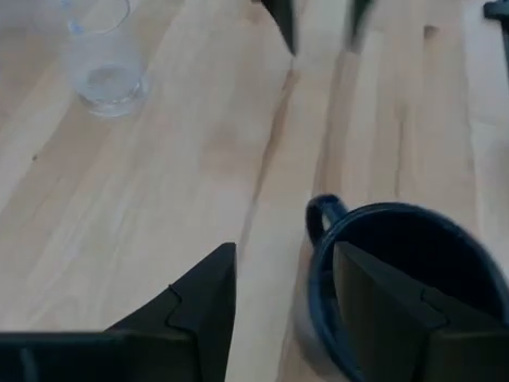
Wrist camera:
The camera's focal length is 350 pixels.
The handle is at a depth of 221 mm.
To center on the dark handled mug, the arm must translate right.
With respect to the fingers, the handle is located on the right.
The remaining forward travel before the fingers are even with the dark handled mug is 89 mm.
